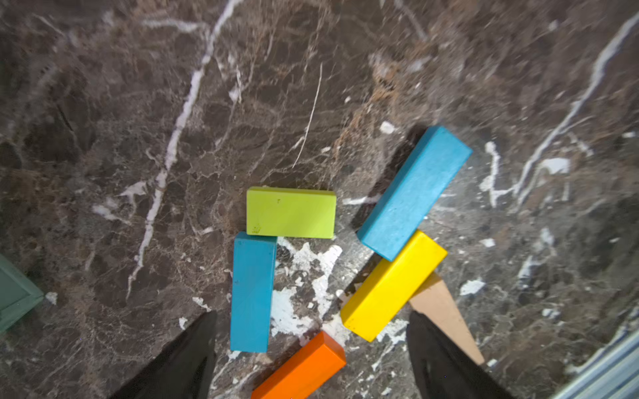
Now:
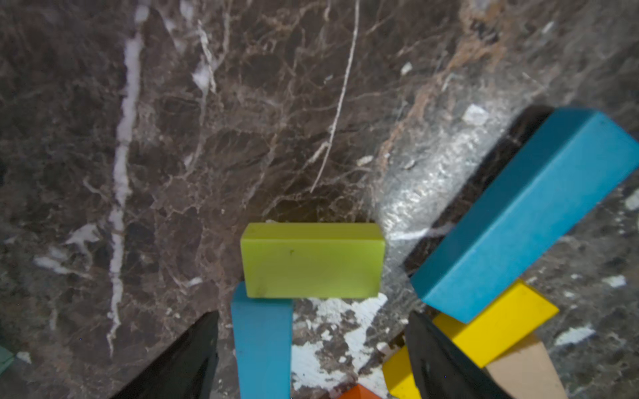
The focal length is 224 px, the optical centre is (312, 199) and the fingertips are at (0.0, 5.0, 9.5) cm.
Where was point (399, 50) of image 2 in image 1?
[343, 89]
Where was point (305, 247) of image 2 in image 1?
[287, 197]
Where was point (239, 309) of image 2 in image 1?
[240, 245]
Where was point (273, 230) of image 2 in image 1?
[267, 188]
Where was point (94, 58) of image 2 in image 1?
[173, 78]
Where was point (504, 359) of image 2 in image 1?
[420, 294]
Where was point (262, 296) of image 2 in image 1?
[256, 233]
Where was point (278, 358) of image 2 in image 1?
[263, 290]
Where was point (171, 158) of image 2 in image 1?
[207, 139]
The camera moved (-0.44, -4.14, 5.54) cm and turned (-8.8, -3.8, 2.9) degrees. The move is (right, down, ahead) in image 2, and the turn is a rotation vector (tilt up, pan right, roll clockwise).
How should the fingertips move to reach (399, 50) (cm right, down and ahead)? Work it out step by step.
In image 1: (343, 89)
Lens distortion: small
Corrected for the turn = (343, 89) rotated by (8.8, 3.8, -2.9) degrees = (355, 39)
Disparity in x = 355 − 399 = -44 px
Pixels from centre = 355 − 312 = 43 px
Depth = (focal length × move right − pixels from centre × move ahead) ÷ disparity = (224 × (-0.44) − 43 × 5.54) ÷ (-44) = (-98.56 − 238.22) ÷ (-44) = -336.78 ÷ (-44) = 7.7 cm
Right of the camera ≈ 3.0 cm
Down from the camera ≈ -4.8 cm
From the fingertips = (right, down, depth) − fingertips = (3.0, -4.8, 7.7) − (0.0, 5.0, 9.5) = (3.0, -9.8, -1.8) cm
Between the fingers? no
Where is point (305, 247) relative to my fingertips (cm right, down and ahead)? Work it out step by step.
In image 1: (287, 197)
Lens distortion: small
Corrected for the turn = (287, 197) rotated by (8.8, 3.8, -2.9) degrees = (301, 163)
Disparity in y = 163 − 247 = -84 px
Pixels from centre = 163 − 199 = -36 px
Depth = (focal length × move down − pixels from centre × move ahead) ÷ disparity = (224 × (-4.14) − (-36) × 5.54) ÷ (-84) = (-927.36 − (-199.44)) ÷ (-84) = -727.92 ÷ (-84) = 8.7 cm
Right of the camera ≈ -0.2 cm
Down from the camera ≈ 1.7 cm
From the fingertips = (right, down, depth) − fingertips = (-0.2, 1.7, 8.7) − (0.0, 5.0, 9.5) = (-0.2, -3.3, -0.8) cm
Between the fingers? no
